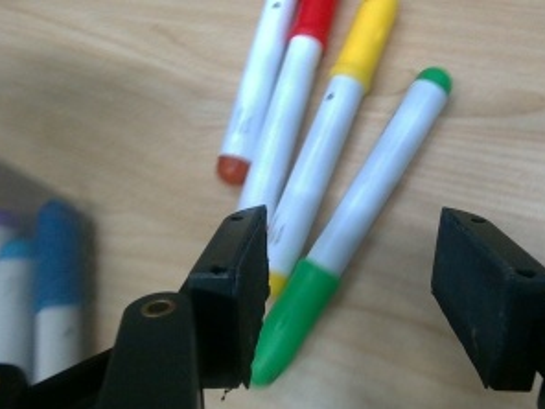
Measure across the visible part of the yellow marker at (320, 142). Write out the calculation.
Real size ≈ 1.3 cm
Opposite edges: (308, 137), (339, 150)
Size in pixels = √((339 - 308)² + (150 - 137)²) = 34 px
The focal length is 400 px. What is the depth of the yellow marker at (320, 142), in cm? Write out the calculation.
Distance from the camera = focal length · real size / size in pixels = 400 · 1.3 / 34 = 15.3 cm
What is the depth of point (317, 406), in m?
0.143
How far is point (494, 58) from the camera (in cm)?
16.3
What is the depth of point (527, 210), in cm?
14.5
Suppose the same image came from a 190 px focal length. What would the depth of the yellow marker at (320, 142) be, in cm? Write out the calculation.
Distance from the camera = focal length · real size / size in pixels = 190 · 1.3 / 34 = 7.3 cm
